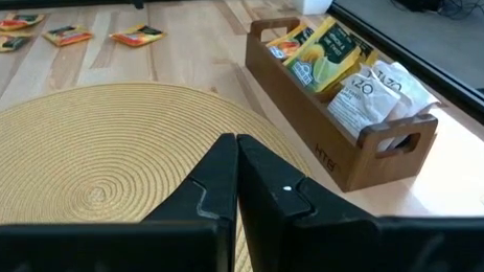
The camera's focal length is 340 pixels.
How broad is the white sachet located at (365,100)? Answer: roughly 4.3 centimeters
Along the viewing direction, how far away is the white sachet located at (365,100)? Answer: roughly 28.8 centimeters
